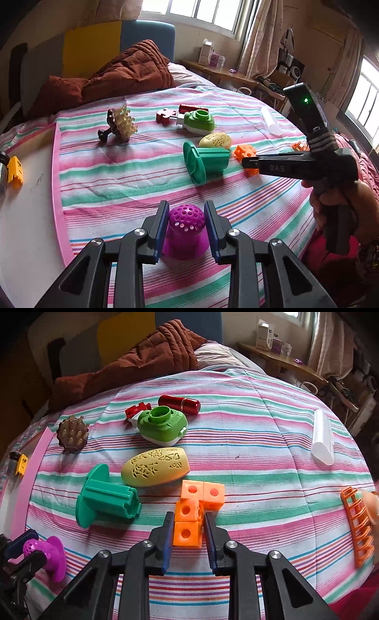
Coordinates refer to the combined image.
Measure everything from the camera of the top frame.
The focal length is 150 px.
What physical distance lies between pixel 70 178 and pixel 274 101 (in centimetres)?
216.0

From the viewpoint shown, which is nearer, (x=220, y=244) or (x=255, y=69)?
(x=220, y=244)

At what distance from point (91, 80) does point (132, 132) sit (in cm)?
27.7

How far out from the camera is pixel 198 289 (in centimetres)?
10.2

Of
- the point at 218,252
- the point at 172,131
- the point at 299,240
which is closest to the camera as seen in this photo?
the point at 218,252

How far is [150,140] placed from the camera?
25.1 cm

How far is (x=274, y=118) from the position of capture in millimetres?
413

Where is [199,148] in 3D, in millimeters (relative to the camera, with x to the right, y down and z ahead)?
(18, -23, 202)

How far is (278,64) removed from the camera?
1481 mm

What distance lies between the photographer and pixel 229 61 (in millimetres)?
1286

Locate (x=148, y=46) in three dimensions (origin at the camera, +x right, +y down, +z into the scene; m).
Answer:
(-0.157, -0.499, 0.447)

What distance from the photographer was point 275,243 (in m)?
0.059

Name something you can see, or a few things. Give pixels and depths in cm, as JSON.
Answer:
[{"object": "purple perforated dome", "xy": [186, 227], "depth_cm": 10.1}]

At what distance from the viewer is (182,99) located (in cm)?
40.4

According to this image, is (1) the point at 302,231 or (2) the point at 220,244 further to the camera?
(1) the point at 302,231

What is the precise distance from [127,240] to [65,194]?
0.146 metres

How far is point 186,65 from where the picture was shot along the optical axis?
0.992m

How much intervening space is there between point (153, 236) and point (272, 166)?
13.6 centimetres
